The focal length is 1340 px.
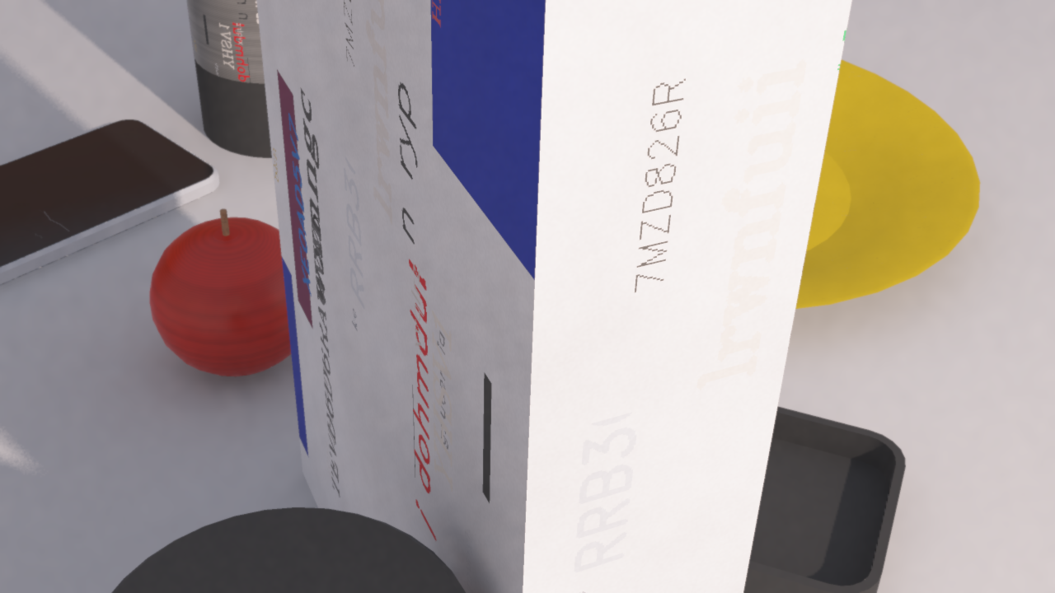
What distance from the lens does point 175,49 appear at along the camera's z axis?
2.405 ft

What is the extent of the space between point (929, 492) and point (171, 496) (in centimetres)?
26.4

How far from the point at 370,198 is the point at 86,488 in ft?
0.717

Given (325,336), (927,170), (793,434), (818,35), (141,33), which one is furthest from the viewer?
(141,33)

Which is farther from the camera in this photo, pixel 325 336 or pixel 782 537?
pixel 782 537

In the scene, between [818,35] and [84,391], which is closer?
[818,35]

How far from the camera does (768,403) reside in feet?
0.839

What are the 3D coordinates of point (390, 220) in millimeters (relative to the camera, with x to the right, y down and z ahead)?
(-29, -16, 286)

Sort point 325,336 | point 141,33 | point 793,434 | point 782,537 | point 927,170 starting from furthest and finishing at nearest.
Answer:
1. point 141,33
2. point 927,170
3. point 793,434
4. point 782,537
5. point 325,336

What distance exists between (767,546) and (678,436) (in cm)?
20.8

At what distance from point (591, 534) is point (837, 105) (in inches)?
18.37

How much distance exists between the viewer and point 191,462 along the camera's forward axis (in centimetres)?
47.2

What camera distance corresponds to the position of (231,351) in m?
0.481

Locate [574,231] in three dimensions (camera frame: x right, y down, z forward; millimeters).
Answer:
(7, -10, 211)

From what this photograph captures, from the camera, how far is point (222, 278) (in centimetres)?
47.5

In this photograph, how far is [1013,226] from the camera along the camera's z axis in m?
0.612

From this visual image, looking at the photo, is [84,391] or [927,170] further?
[927,170]

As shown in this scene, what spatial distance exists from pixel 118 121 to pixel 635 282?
1.597ft

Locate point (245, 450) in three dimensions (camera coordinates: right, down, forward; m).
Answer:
(-0.101, 0.055, 0.478)

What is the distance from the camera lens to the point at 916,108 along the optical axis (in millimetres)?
659

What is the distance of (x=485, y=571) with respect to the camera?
0.278m

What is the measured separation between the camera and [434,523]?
1.015 feet

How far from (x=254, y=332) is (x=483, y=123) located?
0.915 feet
